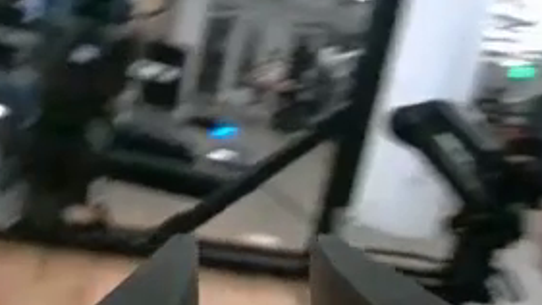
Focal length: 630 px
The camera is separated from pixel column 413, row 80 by 141.4 inches.
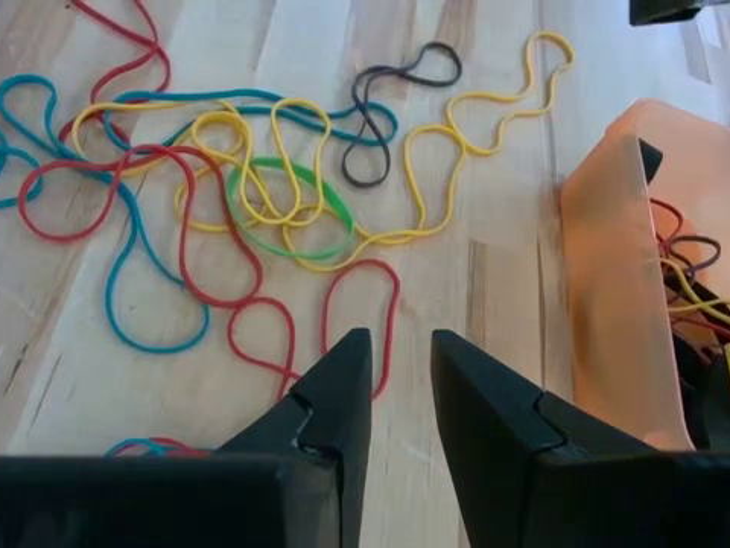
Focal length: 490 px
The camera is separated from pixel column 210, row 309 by 8.4 inches.
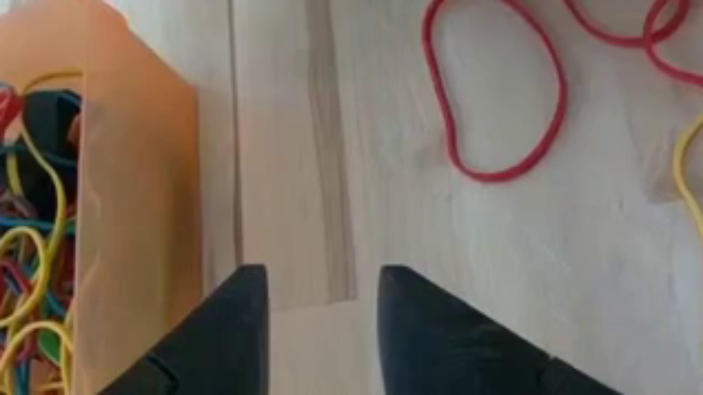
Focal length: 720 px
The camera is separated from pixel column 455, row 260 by 8.8 inches.
